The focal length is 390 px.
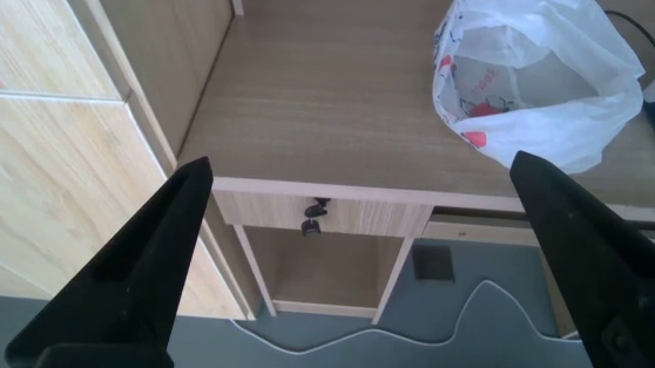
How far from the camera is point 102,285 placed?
0.079 metres

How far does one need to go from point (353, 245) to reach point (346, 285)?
108mm

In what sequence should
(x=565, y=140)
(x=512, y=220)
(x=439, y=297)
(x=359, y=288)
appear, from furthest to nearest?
(x=439, y=297) > (x=359, y=288) > (x=512, y=220) > (x=565, y=140)

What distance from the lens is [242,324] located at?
1.038 meters

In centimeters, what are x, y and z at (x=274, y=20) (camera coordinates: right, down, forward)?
(-8.7, -26.5, 63.1)

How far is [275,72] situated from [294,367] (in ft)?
2.482

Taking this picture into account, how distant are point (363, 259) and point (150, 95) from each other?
732 millimetres

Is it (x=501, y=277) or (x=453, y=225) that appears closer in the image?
(x=453, y=225)

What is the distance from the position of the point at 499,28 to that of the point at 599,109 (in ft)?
0.760

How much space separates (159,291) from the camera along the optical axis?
9.1cm

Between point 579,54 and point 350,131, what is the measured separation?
34.9 centimetres

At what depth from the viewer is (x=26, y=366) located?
6.5 cm

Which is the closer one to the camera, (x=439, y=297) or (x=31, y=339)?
(x=31, y=339)

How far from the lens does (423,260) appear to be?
3.760ft

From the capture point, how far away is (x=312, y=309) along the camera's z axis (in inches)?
39.32

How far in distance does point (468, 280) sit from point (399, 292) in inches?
8.11

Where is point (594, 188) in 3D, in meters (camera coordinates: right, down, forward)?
(0.317, 0.005, 0.464)

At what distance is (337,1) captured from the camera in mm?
669

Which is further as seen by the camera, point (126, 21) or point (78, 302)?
point (126, 21)

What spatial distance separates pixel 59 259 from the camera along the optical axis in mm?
729

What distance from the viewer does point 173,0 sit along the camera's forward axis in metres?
0.424

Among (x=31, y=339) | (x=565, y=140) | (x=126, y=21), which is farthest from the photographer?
(x=565, y=140)

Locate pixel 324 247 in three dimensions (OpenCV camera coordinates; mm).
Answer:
(-9, 171, 1024)
